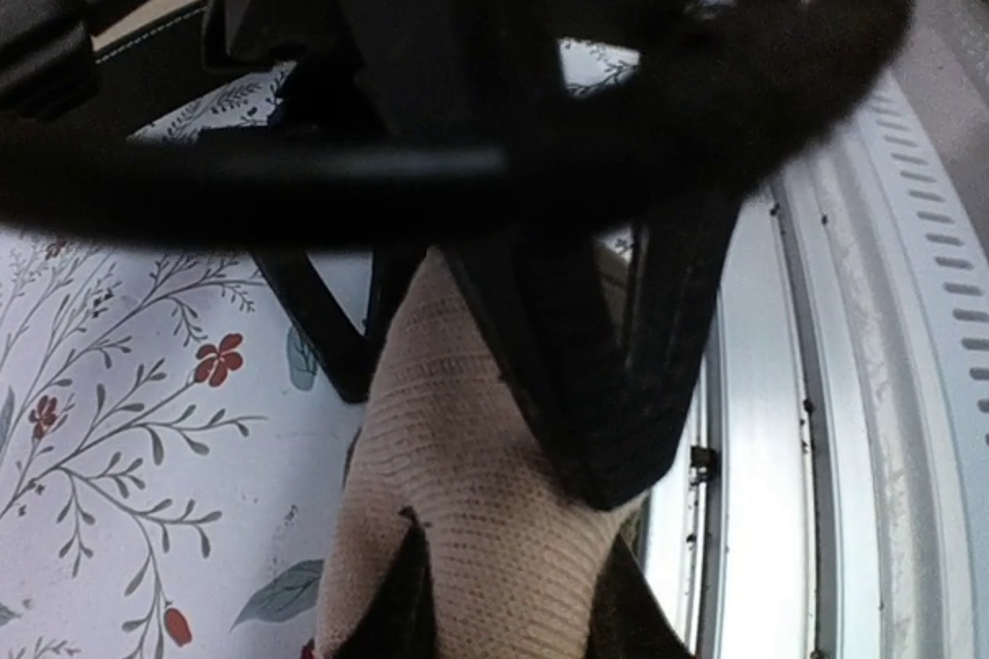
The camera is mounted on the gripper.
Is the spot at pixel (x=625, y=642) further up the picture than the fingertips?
no
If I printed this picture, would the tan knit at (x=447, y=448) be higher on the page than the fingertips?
yes
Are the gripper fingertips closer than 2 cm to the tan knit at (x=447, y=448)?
no
